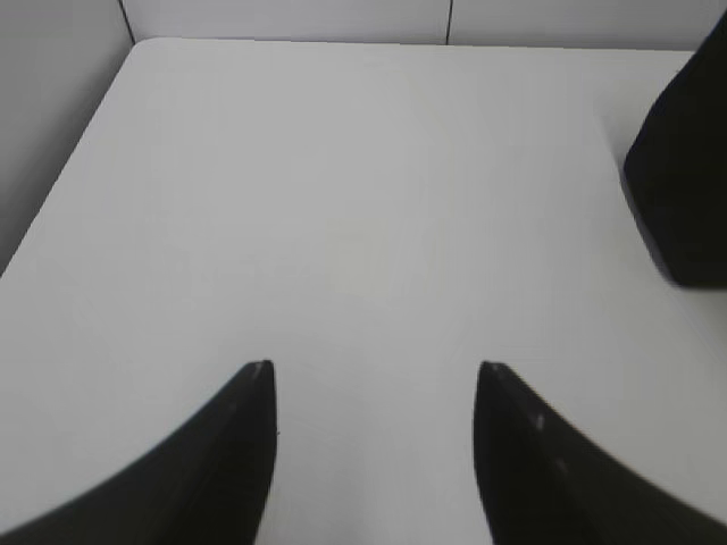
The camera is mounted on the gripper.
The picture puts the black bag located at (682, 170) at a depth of 41.0 cm.
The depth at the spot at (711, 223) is 38.2 cm.
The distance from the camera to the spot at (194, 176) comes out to 48.0 cm.
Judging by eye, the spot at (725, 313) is 39.4 cm from the camera.
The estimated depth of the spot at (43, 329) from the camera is 37.1 cm.
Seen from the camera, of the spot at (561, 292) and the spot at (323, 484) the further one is the spot at (561, 292).
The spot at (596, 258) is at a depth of 42.6 cm.
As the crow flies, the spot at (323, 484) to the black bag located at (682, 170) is 33.1 cm.
